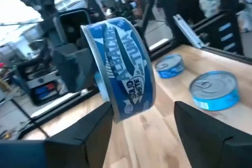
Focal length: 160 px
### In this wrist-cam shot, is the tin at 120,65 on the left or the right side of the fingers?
left

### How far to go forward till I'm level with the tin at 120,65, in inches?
approx. 0.4 in

